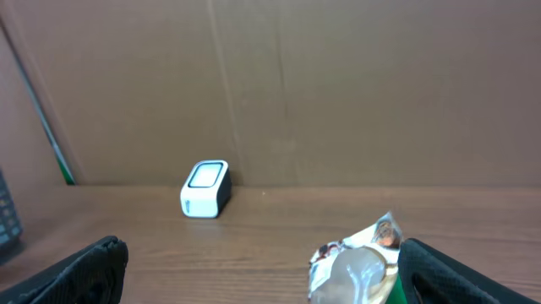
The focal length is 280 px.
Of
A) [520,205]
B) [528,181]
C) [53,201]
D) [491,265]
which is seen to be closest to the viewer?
[491,265]

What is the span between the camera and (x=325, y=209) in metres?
0.563

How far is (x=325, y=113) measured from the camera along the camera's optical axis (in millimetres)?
591

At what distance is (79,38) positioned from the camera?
0.725 meters

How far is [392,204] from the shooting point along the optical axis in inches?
21.15

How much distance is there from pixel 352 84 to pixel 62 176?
1.035m

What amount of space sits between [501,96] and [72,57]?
1.013 m

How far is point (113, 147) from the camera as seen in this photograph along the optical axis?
842mm

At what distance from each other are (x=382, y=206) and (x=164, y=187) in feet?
1.942

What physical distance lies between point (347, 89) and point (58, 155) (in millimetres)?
981

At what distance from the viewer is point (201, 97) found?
2.207 feet

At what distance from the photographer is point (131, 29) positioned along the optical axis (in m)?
0.663

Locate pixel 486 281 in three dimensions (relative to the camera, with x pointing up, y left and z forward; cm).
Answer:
(-3.1, -5.2, 6.5)

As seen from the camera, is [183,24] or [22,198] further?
[22,198]

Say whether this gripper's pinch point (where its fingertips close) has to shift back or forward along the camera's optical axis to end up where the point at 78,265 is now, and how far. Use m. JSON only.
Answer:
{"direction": "back", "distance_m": 0.023}

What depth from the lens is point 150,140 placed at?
0.780m

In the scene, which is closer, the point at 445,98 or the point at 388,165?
the point at 445,98

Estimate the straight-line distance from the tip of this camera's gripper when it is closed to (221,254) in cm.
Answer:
42.3

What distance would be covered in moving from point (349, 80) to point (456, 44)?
18.7 centimetres

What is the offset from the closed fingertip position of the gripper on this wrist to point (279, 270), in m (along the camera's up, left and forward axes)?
(-0.152, -0.018, 0.331)

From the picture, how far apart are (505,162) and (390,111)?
0.768 ft

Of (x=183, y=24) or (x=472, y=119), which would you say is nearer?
(x=472, y=119)

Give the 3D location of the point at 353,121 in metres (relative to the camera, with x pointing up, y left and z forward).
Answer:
(0.062, -0.180, 0.577)

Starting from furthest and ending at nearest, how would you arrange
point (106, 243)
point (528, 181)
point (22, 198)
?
point (22, 198), point (528, 181), point (106, 243)

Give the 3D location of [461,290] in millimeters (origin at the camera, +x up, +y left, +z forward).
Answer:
(-34, -47, 66)

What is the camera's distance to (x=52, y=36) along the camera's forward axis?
2.468ft

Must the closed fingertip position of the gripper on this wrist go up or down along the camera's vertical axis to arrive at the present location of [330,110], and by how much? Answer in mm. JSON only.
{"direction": "up", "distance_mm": 121}
